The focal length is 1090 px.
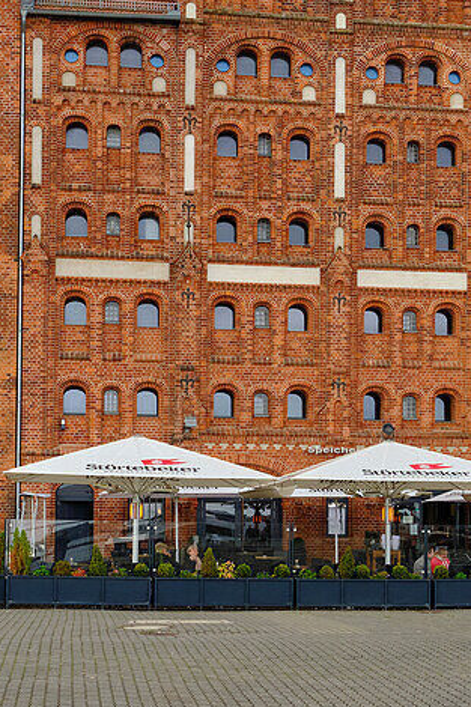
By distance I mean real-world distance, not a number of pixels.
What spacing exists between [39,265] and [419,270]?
1127cm

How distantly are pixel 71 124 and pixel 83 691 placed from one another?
83.1 ft

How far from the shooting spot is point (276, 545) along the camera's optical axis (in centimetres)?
2164

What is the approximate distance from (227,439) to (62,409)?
4.86 meters

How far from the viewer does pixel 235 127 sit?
33.8 meters

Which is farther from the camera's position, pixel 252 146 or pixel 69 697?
pixel 252 146

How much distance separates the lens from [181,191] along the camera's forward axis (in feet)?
108

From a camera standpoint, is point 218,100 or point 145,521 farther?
point 218,100

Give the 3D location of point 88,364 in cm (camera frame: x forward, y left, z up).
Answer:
(3190, 425, -37)

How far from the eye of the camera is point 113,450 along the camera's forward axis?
2165cm

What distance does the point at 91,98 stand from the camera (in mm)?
33219

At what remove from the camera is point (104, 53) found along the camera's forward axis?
33.9 meters

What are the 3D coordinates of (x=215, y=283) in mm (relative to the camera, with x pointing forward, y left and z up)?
(32891, 571, 1992)

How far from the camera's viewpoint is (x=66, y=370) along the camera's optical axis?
104 ft

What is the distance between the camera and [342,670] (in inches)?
459

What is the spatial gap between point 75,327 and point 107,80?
24.0ft

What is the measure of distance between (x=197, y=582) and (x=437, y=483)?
514 centimetres

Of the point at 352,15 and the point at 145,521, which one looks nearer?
the point at 145,521

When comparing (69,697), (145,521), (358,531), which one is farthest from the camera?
(358,531)

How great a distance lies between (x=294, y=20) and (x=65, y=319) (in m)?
11.3

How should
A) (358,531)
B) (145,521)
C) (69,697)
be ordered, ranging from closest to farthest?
(69,697)
(145,521)
(358,531)

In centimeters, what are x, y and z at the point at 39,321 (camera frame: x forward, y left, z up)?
(3176, 557, 86)

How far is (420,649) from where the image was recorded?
13.6 m
